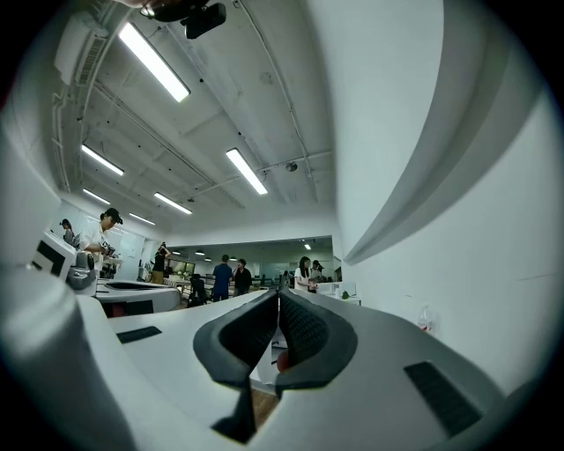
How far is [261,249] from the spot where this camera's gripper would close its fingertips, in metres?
5.271

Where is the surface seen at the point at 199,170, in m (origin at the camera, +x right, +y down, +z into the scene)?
(-1.909, -1.236, 2.658)

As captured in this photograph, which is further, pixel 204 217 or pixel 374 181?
pixel 204 217

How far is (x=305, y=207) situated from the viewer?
3460 mm

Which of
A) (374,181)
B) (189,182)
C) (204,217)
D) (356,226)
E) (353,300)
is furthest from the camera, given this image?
(204,217)

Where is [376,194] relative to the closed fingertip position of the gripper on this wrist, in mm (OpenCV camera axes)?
(549, -226, 561)

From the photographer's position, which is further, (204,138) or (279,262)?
(279,262)

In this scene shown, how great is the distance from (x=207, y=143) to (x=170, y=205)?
154.09 inches

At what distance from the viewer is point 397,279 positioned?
719mm

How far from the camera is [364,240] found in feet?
4.027

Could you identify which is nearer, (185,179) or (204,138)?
(204,138)

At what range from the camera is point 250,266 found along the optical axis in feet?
17.010

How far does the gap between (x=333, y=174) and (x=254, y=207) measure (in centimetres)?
251.2

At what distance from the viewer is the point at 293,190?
319.6 cm

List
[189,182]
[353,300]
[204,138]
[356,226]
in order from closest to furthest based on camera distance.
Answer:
[356,226]
[353,300]
[204,138]
[189,182]

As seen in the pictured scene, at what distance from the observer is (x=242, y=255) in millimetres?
5476

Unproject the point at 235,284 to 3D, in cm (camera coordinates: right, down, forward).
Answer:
(-119.6, 152.9, 312.8)

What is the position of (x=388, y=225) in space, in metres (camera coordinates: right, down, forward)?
(0.775, 0.007, 0.832)

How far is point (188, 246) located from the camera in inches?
177.77

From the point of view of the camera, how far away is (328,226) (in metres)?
3.102

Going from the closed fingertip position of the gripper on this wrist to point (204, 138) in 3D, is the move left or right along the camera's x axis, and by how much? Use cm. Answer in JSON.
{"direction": "left", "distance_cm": 140.1}

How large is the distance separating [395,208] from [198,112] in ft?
8.644

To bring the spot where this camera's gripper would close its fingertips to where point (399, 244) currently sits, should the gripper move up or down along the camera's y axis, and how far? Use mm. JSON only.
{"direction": "down", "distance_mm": 79}

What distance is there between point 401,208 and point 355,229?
727 mm

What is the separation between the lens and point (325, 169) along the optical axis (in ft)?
7.554

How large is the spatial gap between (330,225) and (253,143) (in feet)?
7.840

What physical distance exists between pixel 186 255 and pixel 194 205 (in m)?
2.791
